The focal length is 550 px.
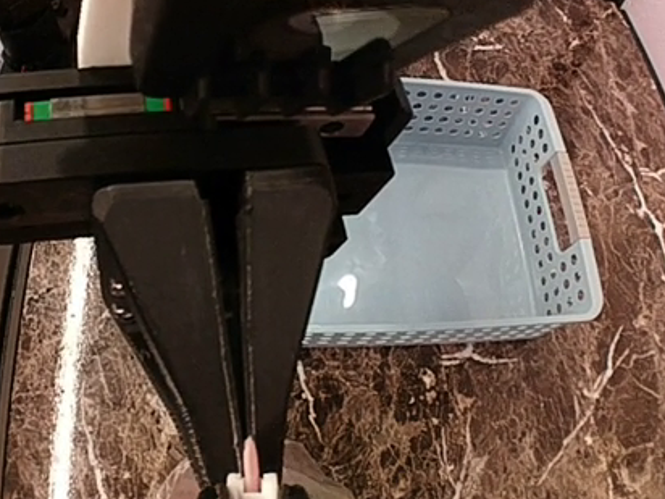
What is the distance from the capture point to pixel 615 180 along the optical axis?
0.54m

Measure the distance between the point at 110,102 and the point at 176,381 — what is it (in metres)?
0.06

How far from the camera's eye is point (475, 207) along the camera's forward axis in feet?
1.63

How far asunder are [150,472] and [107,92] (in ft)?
1.12

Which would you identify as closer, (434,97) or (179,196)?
(179,196)

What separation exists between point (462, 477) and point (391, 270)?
17.8 cm

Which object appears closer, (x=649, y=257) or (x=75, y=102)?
(x=75, y=102)

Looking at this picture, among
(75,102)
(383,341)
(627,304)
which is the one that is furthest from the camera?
(627,304)

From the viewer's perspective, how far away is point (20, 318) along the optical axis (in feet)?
1.29

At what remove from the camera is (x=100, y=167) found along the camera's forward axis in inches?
3.73

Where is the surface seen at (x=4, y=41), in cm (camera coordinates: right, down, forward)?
(-31.3, -20.3, 44.1)

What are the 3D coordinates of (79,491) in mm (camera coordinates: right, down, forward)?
(-180, 182, 351)

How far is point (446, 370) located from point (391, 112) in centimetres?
34.3

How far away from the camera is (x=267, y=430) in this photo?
0.10m

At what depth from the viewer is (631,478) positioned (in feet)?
1.38

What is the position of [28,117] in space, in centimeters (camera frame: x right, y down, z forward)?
(-5.8, -2.5, 9.2)

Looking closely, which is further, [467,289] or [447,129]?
[447,129]

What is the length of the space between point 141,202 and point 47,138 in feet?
0.07

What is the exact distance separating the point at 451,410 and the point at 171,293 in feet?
1.21

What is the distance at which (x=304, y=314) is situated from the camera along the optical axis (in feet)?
0.34

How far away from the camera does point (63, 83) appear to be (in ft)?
0.32

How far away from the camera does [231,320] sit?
0.10m

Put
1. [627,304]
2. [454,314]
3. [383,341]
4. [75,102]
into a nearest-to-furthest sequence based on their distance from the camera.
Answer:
[75,102]
[383,341]
[454,314]
[627,304]
